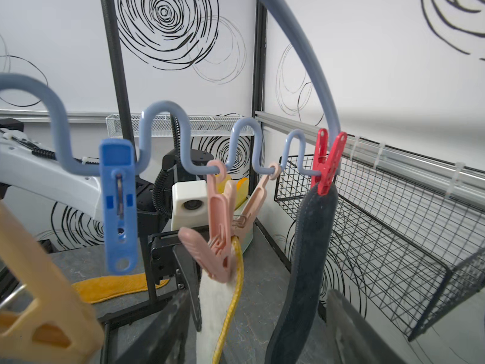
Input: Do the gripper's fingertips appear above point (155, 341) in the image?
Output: yes
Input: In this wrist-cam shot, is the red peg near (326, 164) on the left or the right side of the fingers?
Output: right
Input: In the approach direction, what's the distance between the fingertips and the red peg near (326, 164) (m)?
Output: 0.036
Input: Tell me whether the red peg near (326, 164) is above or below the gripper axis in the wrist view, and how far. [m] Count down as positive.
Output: -0.048
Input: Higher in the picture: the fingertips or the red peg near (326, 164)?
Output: the red peg near (326, 164)
